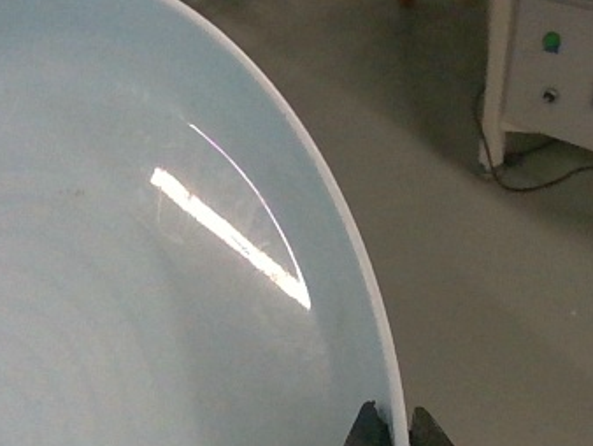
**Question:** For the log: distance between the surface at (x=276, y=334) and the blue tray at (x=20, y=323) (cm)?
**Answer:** About 5.6 cm

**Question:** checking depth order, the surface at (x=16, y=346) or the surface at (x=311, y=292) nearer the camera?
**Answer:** The surface at (x=311, y=292)

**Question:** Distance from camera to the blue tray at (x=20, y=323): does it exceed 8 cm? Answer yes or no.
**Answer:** Yes

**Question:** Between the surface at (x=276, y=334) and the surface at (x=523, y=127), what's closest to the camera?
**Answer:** The surface at (x=276, y=334)

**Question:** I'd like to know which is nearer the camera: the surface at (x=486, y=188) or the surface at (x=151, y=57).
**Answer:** The surface at (x=151, y=57)

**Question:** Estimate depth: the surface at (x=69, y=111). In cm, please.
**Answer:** About 13.7 cm

